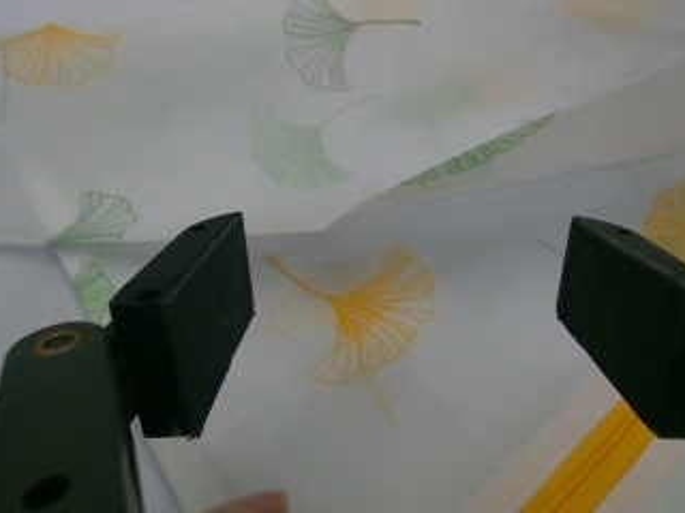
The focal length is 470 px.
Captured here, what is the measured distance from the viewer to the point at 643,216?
0.166 meters

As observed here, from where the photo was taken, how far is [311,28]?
0.251 meters

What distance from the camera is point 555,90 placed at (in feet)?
0.690

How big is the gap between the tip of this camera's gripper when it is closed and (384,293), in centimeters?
5.1

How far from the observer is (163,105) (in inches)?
8.62

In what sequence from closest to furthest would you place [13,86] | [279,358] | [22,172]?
[279,358]
[22,172]
[13,86]

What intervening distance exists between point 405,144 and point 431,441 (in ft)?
0.396

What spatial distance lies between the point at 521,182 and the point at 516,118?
1.54 inches

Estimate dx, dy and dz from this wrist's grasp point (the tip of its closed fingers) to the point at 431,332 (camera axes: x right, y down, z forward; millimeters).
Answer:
(16, 29, 39)

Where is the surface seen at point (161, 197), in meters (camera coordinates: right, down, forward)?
(-0.070, -0.023, 0.186)

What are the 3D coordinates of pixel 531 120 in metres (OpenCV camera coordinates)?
(0.084, -0.060, 0.200)

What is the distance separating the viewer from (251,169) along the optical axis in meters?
0.192

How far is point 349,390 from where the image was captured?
137 mm

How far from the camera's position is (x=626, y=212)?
0.168 m

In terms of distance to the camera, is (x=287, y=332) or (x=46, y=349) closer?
(x=46, y=349)

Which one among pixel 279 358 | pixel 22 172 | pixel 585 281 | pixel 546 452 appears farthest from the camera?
pixel 22 172

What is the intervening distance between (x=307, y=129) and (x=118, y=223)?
8.5 centimetres

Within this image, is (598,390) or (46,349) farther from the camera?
(598,390)

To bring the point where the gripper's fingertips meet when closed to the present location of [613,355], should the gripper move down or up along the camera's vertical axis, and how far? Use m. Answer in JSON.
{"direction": "down", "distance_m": 0.024}

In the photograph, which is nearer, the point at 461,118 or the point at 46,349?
the point at 46,349

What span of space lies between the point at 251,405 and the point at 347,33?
199 mm

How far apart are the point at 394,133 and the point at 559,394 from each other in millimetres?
123

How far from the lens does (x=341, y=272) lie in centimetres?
16.1

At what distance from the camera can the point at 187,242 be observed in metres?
0.089

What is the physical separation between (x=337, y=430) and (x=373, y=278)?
51 mm

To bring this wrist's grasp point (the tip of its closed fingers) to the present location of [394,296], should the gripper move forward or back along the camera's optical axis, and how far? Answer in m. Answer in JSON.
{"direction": "forward", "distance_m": 0.047}

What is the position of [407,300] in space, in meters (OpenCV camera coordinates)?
(0.022, 0.015, 0.153)
